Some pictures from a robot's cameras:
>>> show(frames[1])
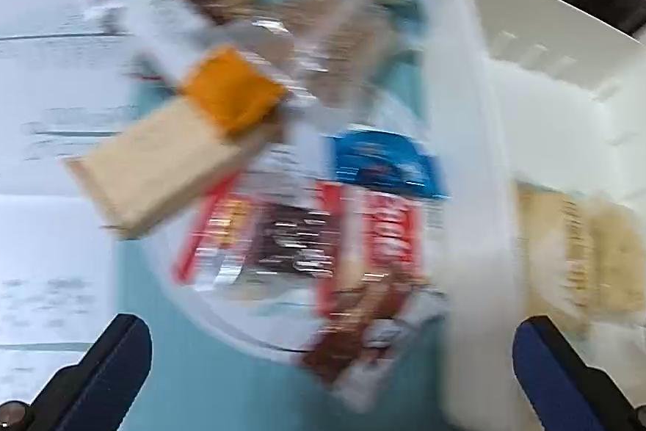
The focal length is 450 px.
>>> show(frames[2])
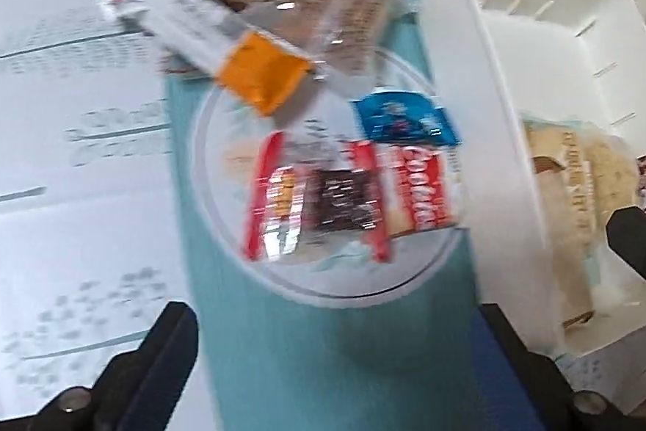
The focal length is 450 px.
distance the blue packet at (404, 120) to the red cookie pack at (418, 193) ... 5.2 cm
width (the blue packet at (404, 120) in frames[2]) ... 4.1 cm
